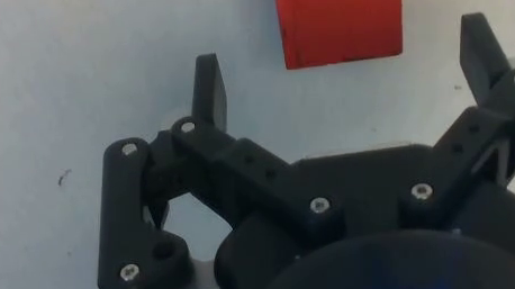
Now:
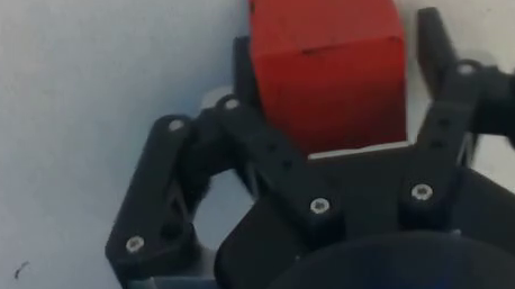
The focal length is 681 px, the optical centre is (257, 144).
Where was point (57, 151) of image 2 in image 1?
[99, 63]
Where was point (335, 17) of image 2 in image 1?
out of view
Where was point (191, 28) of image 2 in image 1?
out of view
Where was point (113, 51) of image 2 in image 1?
out of view
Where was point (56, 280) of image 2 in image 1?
[93, 188]
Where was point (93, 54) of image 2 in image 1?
out of view
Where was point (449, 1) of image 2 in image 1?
out of view
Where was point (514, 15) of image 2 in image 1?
out of view
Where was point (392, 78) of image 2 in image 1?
out of view
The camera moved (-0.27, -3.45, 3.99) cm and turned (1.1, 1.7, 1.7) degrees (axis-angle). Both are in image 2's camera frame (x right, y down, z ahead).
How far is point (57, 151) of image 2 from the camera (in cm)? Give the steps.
Same point in image 1: (99, 63)
Lens distortion: small
Corrected for the turn = (99, 63) rotated by (-1.1, -1.7, -1.7) degrees = (76, 81)
Shift in y = 81 - 151 = -70 px
Pixels from centre = 81 - 144 = -63 px
Depth = (focal length × move down - pixels from centre × move ahead) / shift = (681 × (-3.45) - (-63) × 3.99) / (-70) = (-2349.45 - (-251.37)) / (-70) = -2098.08 / (-70) = 30.0 cm
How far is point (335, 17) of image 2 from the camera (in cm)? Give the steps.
Same point in image 1: out of view, so can't triangulate
Depth ≈ 22.5 cm
